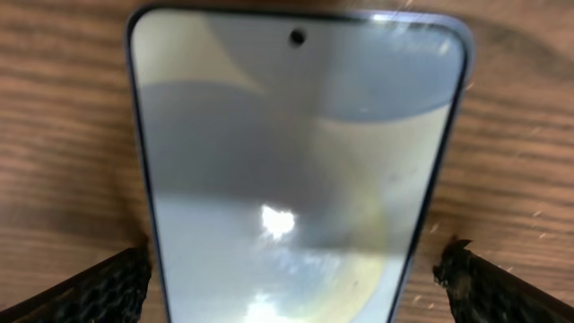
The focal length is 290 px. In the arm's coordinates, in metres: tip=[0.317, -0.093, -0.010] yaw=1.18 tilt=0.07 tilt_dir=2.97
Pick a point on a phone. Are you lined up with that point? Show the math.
Phone: at (296, 104)
Going straight down, the gripper lands at: (285, 261)
Offset right in the image ~ 0.002 m
Offset up in the image ~ 0.052 m
Image right, in the arm's axes = (cos(yaw), sin(yaw)) = (cos(1.18), sin(1.18)) = (0.381, 0.925)
Image up, in the arm's axes = (-sin(yaw), cos(yaw)) = (-0.925, 0.381)
Move = offset right * image right + offset up * image up = 0.002 * (0.381, 0.925) + 0.052 * (-0.925, 0.381) = (-0.047, 0.022) m
Goal = tip + move = (0.317, -0.093) + (-0.047, 0.022) = (0.270, -0.071) m
Length of the move = sqrt((-0.047)**2 + 0.022**2) = 0.052 m
Lined up (within 0.02 m)? 0.052 >= 0.02, so no
